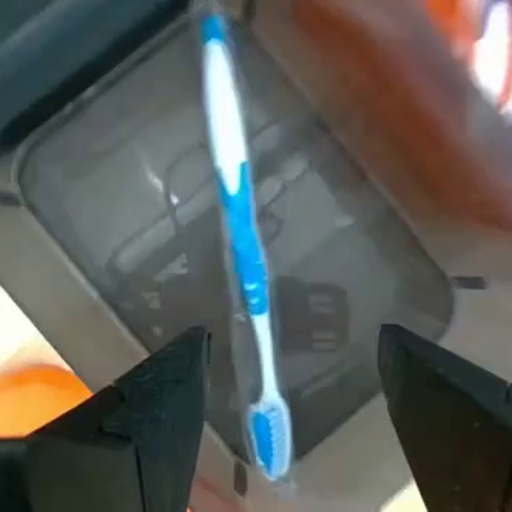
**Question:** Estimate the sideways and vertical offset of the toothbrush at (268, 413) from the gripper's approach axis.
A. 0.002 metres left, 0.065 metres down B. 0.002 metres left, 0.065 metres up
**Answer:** A.

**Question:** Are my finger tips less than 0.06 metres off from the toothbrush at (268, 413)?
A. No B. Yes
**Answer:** A.

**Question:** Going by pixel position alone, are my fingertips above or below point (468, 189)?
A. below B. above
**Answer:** A.

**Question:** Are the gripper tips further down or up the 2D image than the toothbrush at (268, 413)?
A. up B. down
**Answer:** A.

